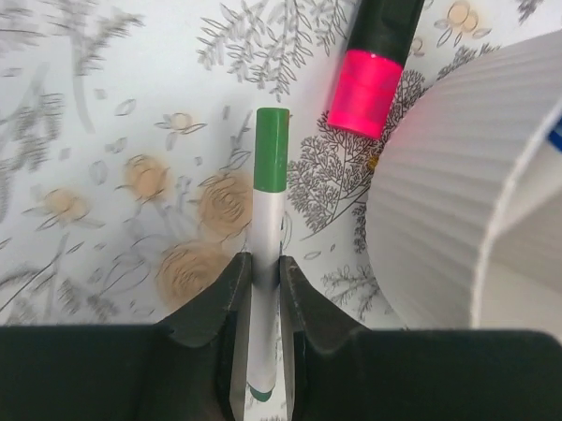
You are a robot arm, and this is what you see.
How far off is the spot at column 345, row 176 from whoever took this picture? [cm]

about 18.4 cm

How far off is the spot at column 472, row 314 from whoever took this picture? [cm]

about 10.0 cm

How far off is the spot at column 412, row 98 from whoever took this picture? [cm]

about 18.2 cm

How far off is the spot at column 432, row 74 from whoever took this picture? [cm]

about 18.1 cm

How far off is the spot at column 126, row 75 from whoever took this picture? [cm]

about 15.2 cm

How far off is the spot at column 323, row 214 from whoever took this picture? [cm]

about 18.6 cm

